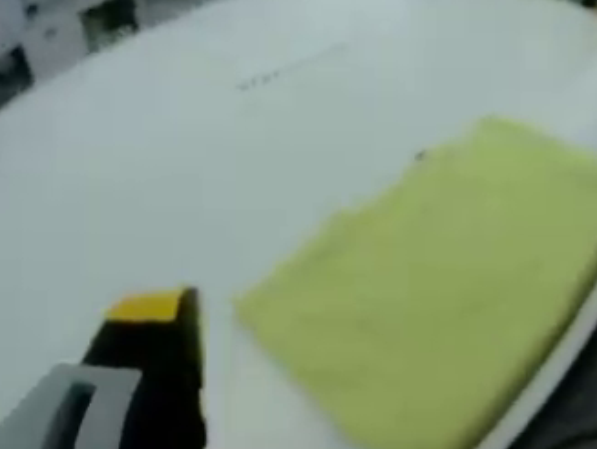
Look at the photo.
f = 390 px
The spot at pixel (488, 176) is at a depth of 36.4 cm.
The yellow garment seen at (439, 281) is at a depth of 30.3 cm.
The white table seen at (101, 196) is at a depth of 48.1 cm.
